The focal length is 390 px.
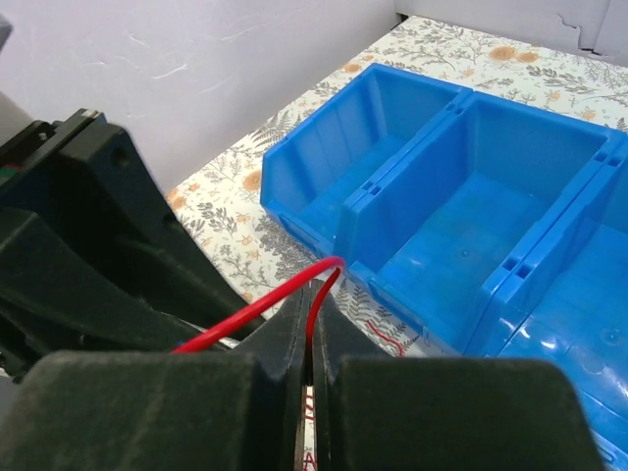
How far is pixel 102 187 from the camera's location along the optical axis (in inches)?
5.02

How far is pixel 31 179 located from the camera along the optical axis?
0.118m

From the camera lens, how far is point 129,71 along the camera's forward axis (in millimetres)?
579

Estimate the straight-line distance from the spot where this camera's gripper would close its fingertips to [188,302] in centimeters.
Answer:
5.5

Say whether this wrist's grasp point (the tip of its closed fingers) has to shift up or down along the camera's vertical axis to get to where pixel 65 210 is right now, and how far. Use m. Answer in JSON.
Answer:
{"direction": "up", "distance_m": 0.029}

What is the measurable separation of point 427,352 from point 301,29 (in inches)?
24.18

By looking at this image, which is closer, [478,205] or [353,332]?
[353,332]

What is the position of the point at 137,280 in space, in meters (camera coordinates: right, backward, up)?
(-0.075, -0.164, -0.017)

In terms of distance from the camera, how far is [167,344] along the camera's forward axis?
0.466ft

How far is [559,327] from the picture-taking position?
0.363 meters

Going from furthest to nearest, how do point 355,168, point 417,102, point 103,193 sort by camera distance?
point 355,168 > point 417,102 > point 103,193

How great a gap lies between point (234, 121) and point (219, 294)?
0.632m

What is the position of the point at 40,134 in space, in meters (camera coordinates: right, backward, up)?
(-0.094, -0.131, 0.036)

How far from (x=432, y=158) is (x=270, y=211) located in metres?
0.206

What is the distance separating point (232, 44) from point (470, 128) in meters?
0.434

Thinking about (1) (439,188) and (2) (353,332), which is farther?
(1) (439,188)

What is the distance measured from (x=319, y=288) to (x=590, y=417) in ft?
1.057

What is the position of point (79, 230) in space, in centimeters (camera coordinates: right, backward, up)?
(-8.6, -14.1, 0.4)

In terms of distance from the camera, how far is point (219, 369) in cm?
3.4

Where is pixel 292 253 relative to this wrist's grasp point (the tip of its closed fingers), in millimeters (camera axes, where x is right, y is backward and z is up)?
(-27, -361, 1)

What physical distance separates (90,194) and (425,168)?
0.346 meters

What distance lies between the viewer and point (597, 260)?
38.7cm

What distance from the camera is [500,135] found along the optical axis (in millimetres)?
424

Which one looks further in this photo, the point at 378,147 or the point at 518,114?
the point at 378,147

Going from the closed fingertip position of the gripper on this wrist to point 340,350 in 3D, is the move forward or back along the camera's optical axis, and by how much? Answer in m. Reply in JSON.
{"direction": "back", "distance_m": 0.067}

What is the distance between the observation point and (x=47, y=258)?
0.113 metres

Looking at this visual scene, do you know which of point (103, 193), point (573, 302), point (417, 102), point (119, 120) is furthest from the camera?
point (119, 120)
